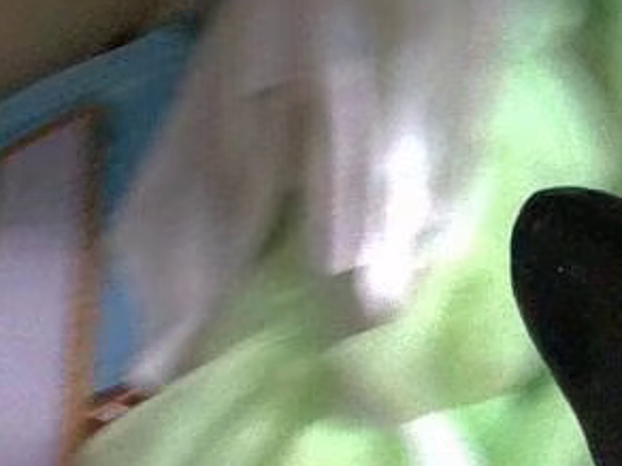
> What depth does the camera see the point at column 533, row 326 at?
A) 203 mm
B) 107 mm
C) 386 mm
B) 107 mm
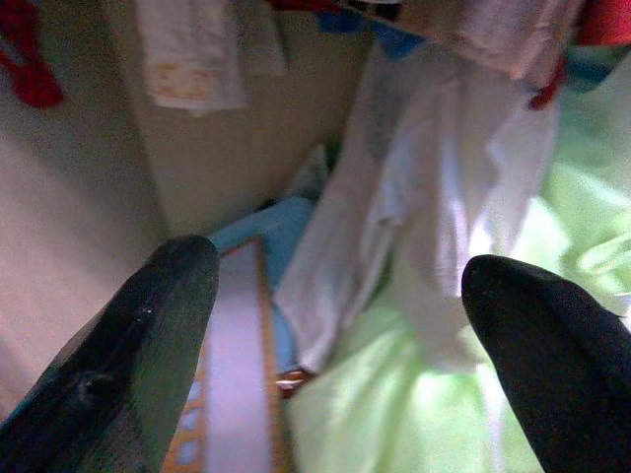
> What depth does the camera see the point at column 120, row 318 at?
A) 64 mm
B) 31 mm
A) 64 mm
